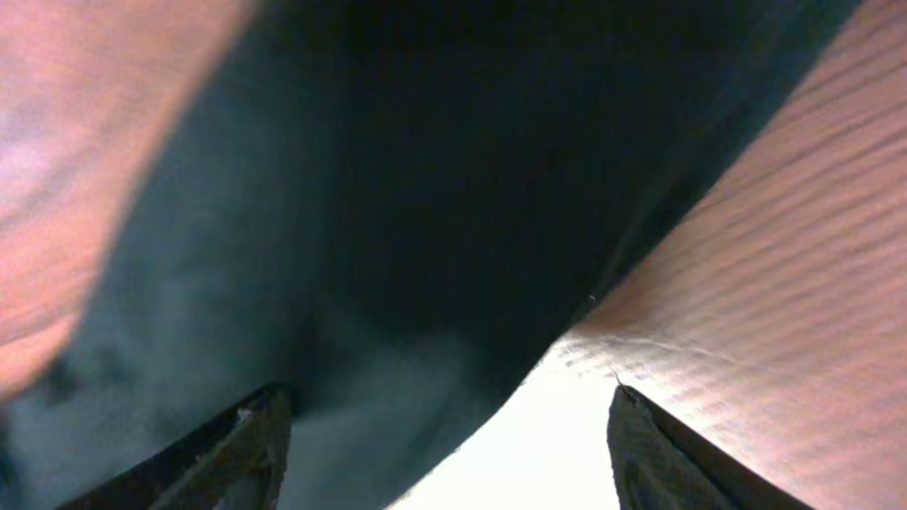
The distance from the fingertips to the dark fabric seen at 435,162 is 5.6 centimeters.
